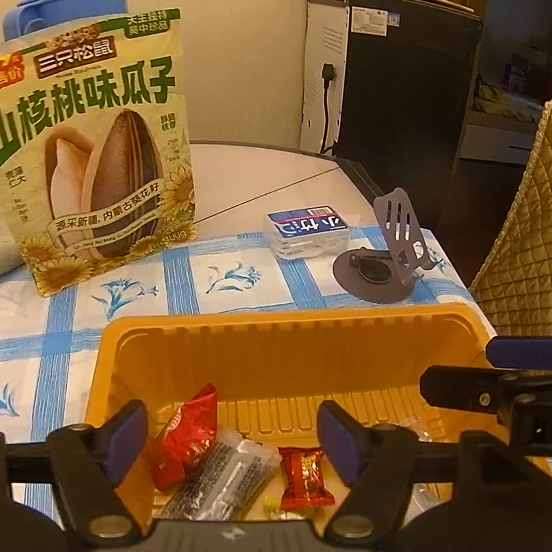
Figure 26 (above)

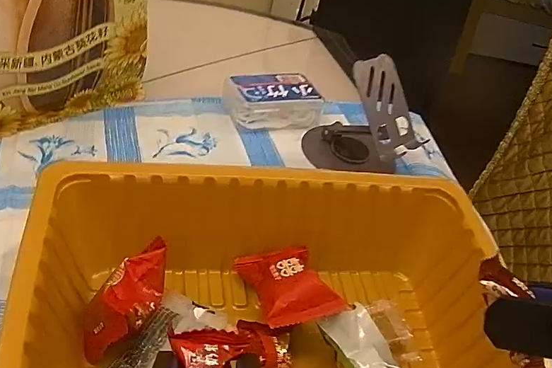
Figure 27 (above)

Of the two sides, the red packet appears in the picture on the left.
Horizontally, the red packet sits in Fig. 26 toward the left.
